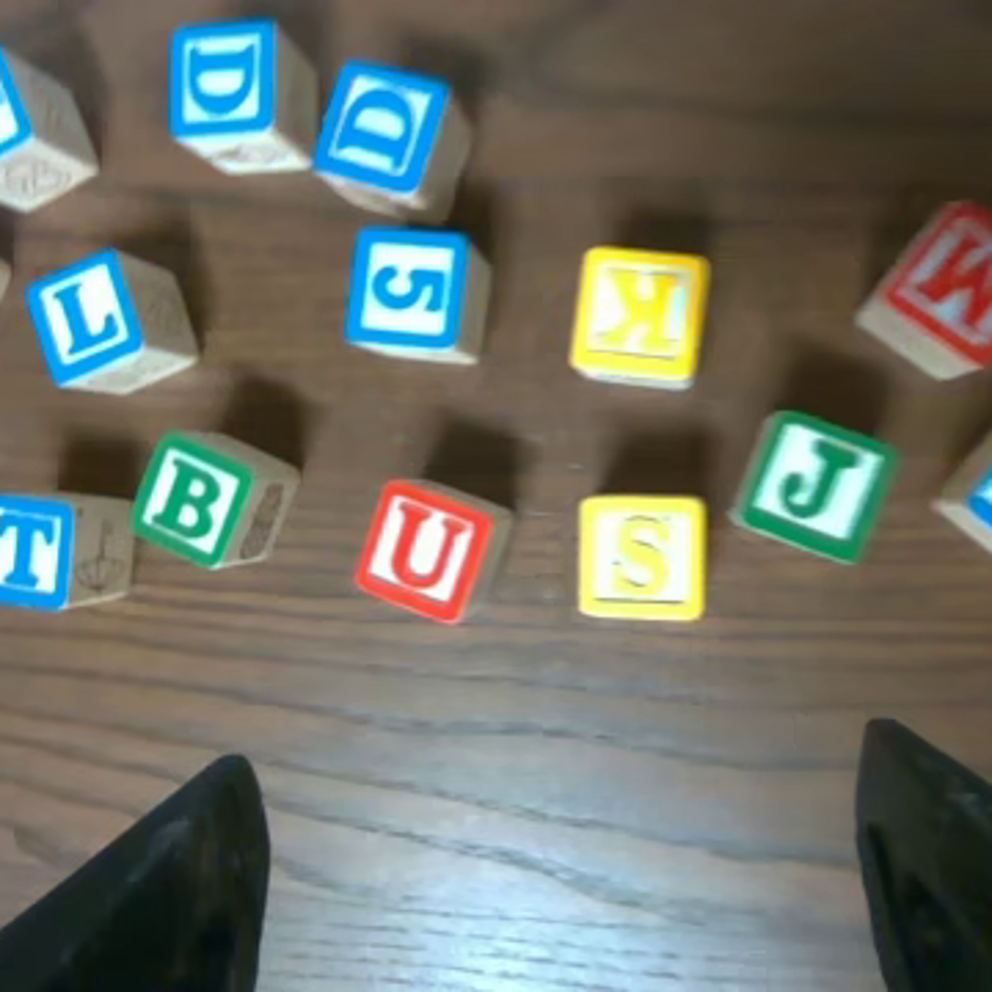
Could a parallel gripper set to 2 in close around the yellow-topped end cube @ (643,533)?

Yes

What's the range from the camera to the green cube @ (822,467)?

Approximately 8.4 in

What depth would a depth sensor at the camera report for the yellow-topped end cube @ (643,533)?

Approximately 8.7 in

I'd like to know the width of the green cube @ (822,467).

Approximately 1.2 in

